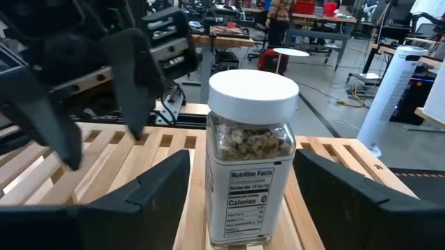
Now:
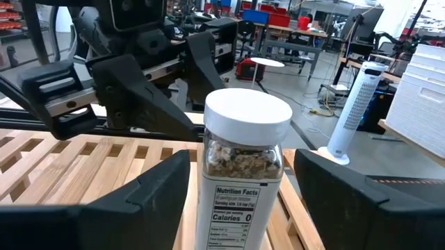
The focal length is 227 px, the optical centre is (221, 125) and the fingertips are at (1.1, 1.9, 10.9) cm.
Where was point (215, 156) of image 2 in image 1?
[226, 141]
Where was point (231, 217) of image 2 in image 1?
[247, 200]
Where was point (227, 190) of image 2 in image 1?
[242, 174]
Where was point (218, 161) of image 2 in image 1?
[230, 145]
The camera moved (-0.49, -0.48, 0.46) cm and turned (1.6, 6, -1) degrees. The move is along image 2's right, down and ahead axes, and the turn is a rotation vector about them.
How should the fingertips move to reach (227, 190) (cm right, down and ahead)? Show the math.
In image 1: (242, 174)
Lens distortion: small
Without the rotation = (242, 174) rotated by (-1.6, -6, 1) degrees = (217, 181)
Parallax in x = 217 - 227 = -10 px
Pixels from centre = 217 - 221 = -4 px
Depth = (focal length * move right - pixels from centre * move ahead) / parallax = (227 * (-0.49) - (-4) * 0.46) / (-10) = (-111.23 - (-1.84)) / (-10) = -109.39 / (-10) = 10.9 cm
Right of the camera = (x - centre x) * depth / focal length = (227 - 221) * 10.9 / 227 = 0.3 cm
Down from the camera = (y - centre y) * depth / focal length = (190 - 125) * 10.9 / 227 = 3.1 cm
Offset = (right, down, depth) - fingertips = (0.3, 3.1, 10.9) - (1.1, 1.9, 10.9) = (-0.8, 1.2, 0.0) cm
Between the fingers? maybe
